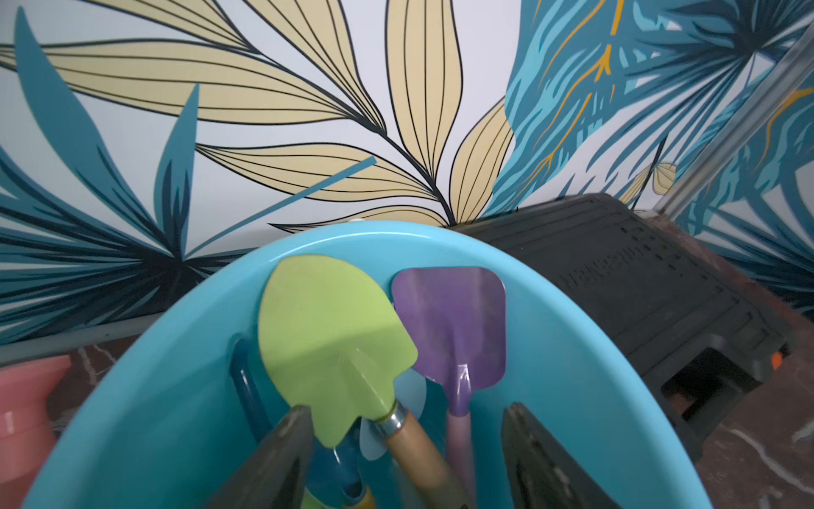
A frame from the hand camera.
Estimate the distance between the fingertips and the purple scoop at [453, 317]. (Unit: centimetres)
9.9 centimetres
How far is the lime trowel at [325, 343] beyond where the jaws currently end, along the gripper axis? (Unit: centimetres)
4.7 centimetres
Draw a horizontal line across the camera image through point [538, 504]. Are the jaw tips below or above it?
above
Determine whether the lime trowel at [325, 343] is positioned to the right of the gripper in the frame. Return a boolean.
false
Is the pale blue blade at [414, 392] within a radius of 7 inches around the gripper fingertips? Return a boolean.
true
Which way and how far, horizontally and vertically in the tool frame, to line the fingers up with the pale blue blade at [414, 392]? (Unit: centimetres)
0.6 centimetres to the right / 9.4 centimetres down
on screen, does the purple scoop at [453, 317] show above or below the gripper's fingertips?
above
